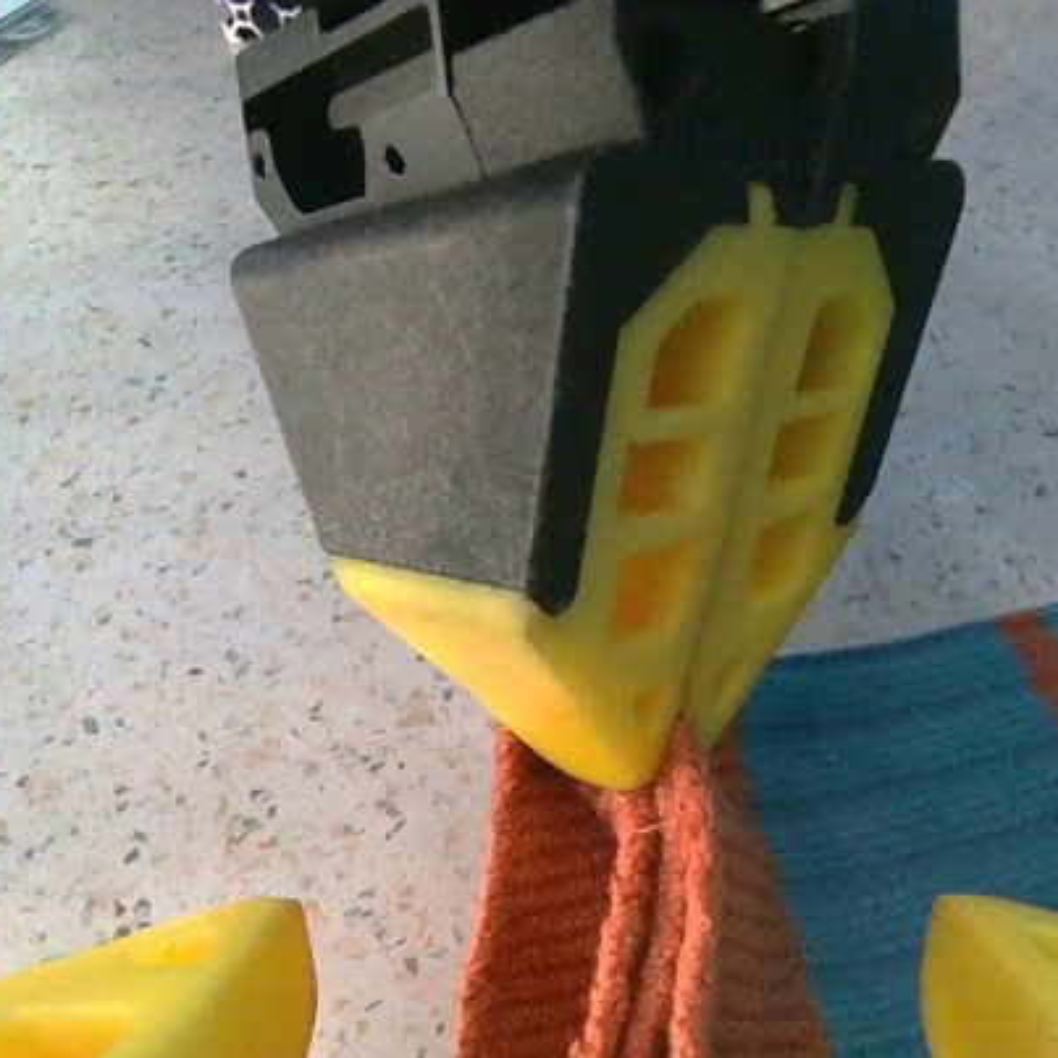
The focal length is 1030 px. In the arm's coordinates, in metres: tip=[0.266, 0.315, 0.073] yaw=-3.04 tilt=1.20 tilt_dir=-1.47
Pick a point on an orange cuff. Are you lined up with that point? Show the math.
Orange cuff: pixel (649, 1033)
Spot straight below the gripper: (614, 1014)
Offset right in the image ≈ 0.003 m
Offset up in the image ≈ -0.001 m
Image right, in the arm's axes = (cos(yaw), sin(yaw)) = (cos(-3.04), sin(-3.04)) = (-0.995, -0.101)
Image up, in the arm's axes = (-sin(yaw), cos(yaw)) = (0.101, -0.995)
Move = offset right · image right + offset up · image up = 0.003 · (-0.995, -0.101) + (-0.001) · (0.101, -0.995) = (-0.003, 0.001) m
New position = tip + move = (0.266, 0.315) + (-0.003, 0.001) = (0.263, 0.316) m
Length of the move = √((-0.003)² + 0.001²) = 0.003 m
Lined up (within 0.02 m)? 0.003 < 0.02, so yes
